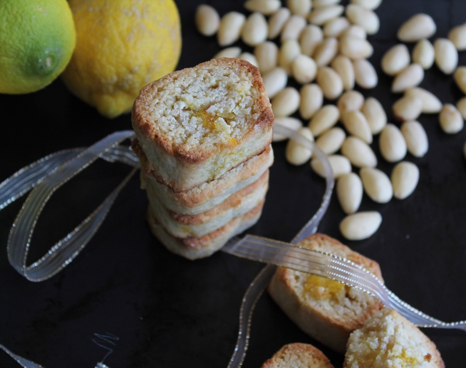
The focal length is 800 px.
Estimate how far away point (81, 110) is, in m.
0.393
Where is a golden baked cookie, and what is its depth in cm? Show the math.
Location: (202, 122)
Endpoints: (145, 153), (264, 87)
Size in the image = sqrt((264 - 145)^2 + (153 - 87)^2) = 136 px
True size: about 5.1 cm
Distance = focal length * true size / size in the image = 800 * 5.1 / 136 = 30.0 cm
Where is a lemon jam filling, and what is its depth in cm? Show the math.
Location: (323, 288)
Endpoints: (304, 284), (343, 292)
Size in the image = sqrt((343 - 304)^2 + (292 - 284)^2) = 40 px
True size: about 1.7 cm
Distance = focal length * true size / size in the image = 800 * 1.7 / 40 = 34.0 cm
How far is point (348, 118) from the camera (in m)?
0.397
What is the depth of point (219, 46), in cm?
42.2
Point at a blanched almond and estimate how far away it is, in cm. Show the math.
Location: (360, 225)
Endpoints: (340, 231), (381, 218)
Size in the image = sqrt((381 - 340)^2 + (231 - 218)^2) = 43 px
True size: about 2.0 cm
Distance = focal length * true size / size in the image = 800 * 2.0 / 43 = 37.2 cm
